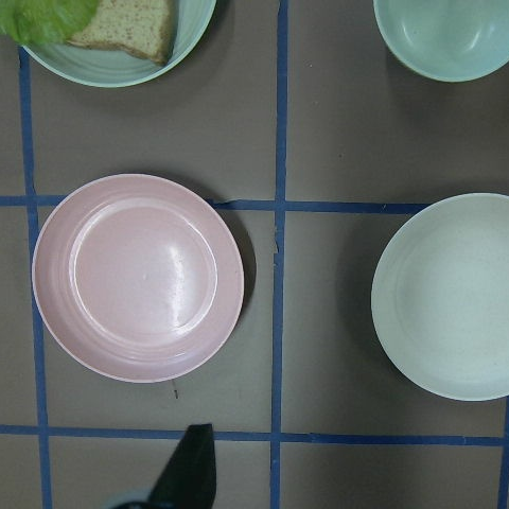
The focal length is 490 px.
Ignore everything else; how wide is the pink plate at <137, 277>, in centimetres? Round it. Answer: Around 21 centimetres across.
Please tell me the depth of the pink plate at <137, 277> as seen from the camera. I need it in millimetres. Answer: Looks like 493 millimetres.
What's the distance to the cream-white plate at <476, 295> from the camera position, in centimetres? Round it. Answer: Estimated at 49 centimetres.
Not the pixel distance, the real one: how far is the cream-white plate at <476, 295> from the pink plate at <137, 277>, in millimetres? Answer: The distance is about 340 millimetres.
